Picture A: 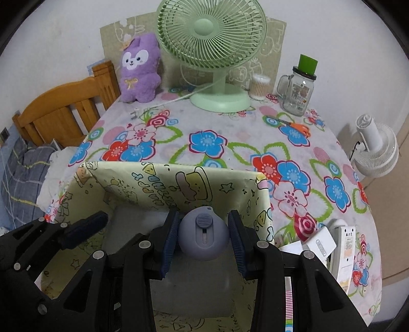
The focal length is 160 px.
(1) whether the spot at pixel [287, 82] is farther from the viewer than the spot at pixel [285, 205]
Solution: Yes.
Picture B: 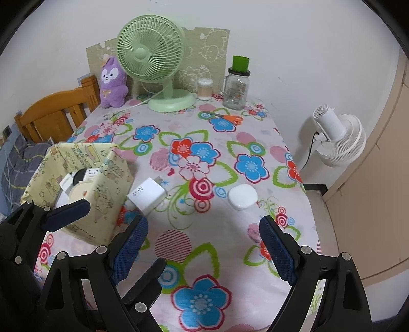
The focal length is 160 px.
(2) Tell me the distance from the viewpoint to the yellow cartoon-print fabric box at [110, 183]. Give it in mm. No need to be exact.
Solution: 214 millimeters.
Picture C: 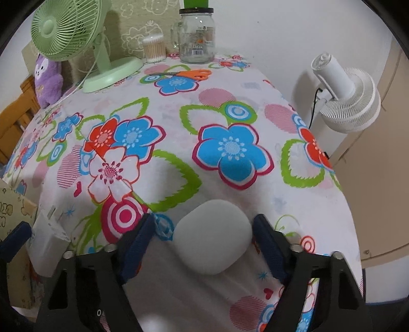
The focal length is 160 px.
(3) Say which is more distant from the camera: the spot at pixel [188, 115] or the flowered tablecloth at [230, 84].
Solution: The flowered tablecloth at [230, 84].
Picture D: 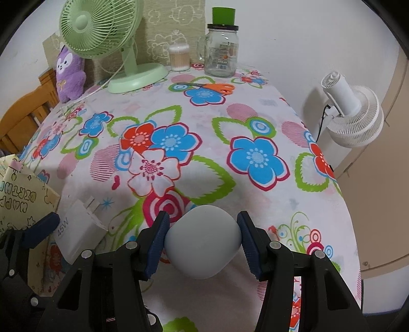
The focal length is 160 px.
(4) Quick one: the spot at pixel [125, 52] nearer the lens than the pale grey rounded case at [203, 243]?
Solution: No.
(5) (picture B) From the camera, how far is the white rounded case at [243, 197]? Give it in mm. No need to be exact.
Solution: 269 millimeters.
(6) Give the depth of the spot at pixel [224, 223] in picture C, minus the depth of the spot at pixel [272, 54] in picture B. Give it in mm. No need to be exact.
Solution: -330 millimeters.
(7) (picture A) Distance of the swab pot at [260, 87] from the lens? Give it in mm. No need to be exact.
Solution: 393 millimeters.
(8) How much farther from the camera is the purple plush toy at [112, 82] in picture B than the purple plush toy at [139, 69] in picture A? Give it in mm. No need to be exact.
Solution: 104 millimeters.
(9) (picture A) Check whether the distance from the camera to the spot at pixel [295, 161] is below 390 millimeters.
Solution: Yes.
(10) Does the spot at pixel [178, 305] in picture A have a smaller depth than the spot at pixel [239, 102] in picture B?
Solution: Yes.
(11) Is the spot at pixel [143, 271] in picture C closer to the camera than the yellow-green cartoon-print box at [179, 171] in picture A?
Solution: Yes.
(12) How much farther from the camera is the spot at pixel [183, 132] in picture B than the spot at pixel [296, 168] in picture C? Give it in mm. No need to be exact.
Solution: 261 millimeters.
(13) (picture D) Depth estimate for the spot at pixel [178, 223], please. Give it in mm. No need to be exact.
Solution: 108 millimeters.
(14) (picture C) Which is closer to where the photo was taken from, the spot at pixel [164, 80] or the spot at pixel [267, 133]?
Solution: The spot at pixel [267, 133].
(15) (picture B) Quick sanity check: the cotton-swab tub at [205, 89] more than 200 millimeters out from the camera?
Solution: Yes.
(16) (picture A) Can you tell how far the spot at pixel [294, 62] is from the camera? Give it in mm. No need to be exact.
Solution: 361 millimeters.
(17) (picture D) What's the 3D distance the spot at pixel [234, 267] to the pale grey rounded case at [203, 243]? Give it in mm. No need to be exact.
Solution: 51 millimeters.
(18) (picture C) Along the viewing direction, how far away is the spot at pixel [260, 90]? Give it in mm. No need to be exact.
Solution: 227 millimeters.
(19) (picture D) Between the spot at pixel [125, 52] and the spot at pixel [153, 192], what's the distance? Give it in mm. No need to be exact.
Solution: 362 millimeters.
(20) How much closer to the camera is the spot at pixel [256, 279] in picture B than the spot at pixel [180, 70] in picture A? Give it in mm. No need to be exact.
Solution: 229 millimeters.
